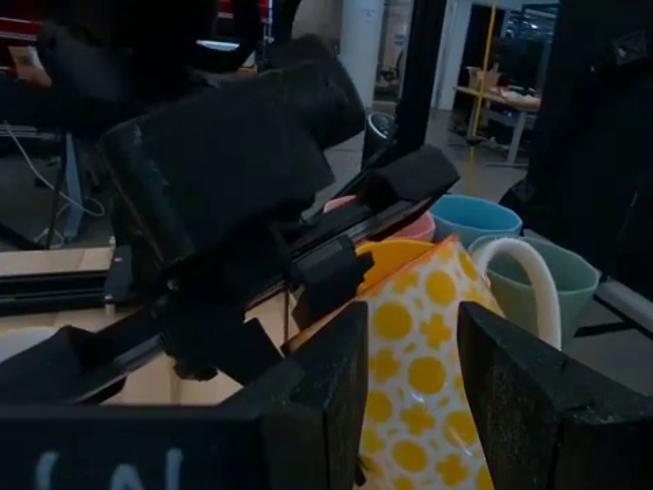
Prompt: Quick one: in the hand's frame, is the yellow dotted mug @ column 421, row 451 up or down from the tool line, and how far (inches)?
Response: Down by 2.5 inches.

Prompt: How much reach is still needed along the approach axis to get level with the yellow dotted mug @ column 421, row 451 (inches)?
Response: 1.0 inches.

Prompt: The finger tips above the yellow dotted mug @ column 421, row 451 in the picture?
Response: Yes.

